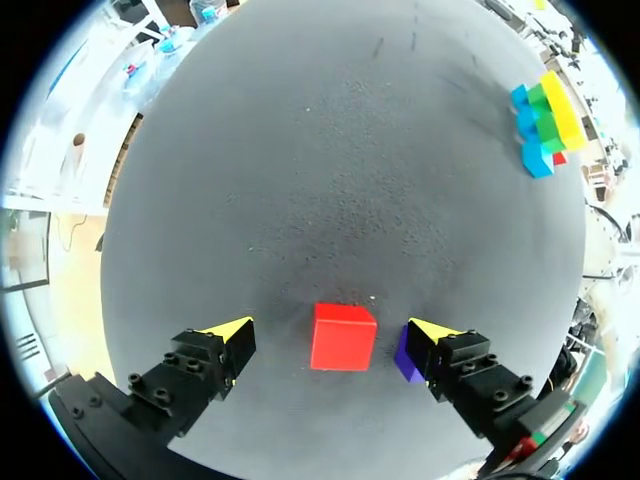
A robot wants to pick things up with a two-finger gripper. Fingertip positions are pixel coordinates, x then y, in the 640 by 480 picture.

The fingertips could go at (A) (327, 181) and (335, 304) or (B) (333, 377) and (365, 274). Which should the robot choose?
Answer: B

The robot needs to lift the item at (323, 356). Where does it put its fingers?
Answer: [[292, 325], [380, 332]]

